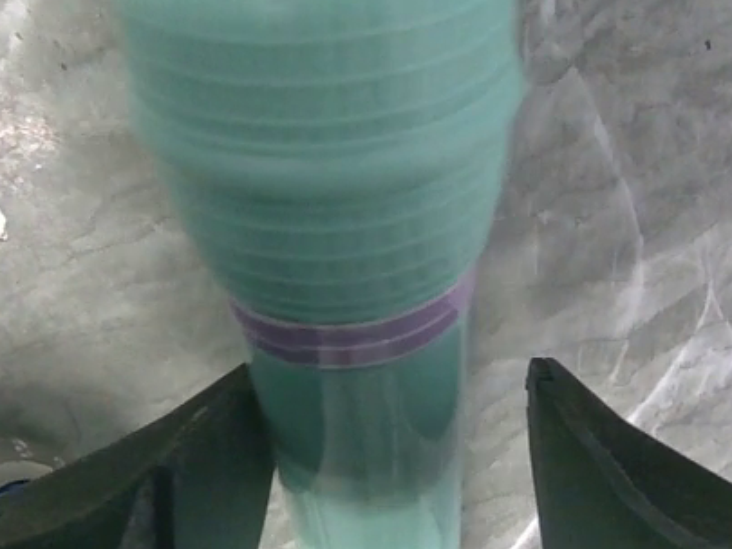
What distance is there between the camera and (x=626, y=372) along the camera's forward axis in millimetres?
175

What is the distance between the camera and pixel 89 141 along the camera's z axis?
119mm

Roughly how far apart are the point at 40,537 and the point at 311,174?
0.046 metres

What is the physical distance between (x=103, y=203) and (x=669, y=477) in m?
0.092

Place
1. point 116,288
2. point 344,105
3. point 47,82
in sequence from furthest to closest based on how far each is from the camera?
point 116,288 → point 47,82 → point 344,105

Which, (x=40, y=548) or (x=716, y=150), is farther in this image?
(x=716, y=150)

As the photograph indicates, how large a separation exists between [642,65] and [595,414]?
6.0 centimetres

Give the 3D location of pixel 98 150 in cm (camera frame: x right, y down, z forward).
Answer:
(-4.0, -1.9, 12.1)

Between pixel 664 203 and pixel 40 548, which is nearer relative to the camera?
pixel 40 548

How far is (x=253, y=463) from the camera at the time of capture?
135 mm

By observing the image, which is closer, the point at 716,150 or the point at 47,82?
the point at 47,82

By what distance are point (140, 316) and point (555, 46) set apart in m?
0.084

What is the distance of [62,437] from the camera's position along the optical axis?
0.155 meters

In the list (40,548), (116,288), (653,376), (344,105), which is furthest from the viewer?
(653,376)

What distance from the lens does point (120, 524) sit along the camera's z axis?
3.18 inches

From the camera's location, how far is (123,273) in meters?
0.134

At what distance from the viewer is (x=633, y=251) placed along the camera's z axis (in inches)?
6.01

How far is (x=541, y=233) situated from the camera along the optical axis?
14.5 cm

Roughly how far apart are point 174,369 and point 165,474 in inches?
2.28

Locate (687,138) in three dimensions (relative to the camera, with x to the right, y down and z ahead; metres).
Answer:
(0.058, -0.025, 0.138)

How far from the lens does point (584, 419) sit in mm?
105

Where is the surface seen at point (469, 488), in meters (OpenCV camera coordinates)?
(0.025, 0.052, 0.190)
